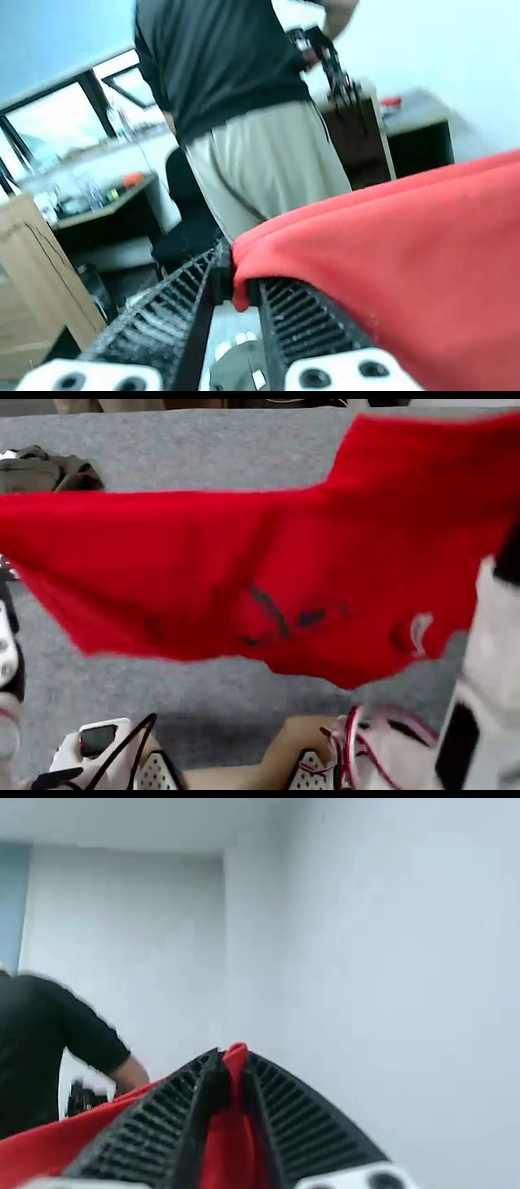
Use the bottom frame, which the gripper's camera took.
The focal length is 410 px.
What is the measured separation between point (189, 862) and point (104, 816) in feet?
1.33

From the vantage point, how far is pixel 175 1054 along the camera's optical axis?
1.78 meters

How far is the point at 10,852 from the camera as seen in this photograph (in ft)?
5.98

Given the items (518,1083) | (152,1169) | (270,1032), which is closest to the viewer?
(152,1169)

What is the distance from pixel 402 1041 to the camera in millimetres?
824

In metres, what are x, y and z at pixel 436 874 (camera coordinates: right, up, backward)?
(0.312, 0.211, -0.731)

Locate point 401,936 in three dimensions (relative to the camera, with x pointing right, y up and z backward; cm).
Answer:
(28.5, 11.3, -83.0)

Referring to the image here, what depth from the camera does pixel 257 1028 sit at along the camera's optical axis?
1.58m

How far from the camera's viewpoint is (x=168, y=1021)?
5.908ft

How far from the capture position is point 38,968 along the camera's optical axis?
70.03 inches

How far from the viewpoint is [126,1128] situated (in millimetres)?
97

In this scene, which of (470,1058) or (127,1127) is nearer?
(127,1127)

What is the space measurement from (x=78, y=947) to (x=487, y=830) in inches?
64.72

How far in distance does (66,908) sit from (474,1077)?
5.745 ft

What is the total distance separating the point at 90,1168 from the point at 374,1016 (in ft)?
2.95

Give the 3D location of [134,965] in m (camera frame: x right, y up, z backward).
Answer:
(-0.553, 0.120, -1.824)

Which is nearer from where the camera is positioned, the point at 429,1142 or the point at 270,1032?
the point at 429,1142

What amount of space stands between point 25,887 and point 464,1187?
1927 mm

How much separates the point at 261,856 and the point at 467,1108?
1.31 metres

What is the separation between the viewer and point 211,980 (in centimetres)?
184.7

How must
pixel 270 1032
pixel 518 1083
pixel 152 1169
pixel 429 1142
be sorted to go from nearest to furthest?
1. pixel 152 1169
2. pixel 518 1083
3. pixel 429 1142
4. pixel 270 1032

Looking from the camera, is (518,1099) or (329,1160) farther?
(518,1099)

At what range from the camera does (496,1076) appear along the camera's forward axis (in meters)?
0.60
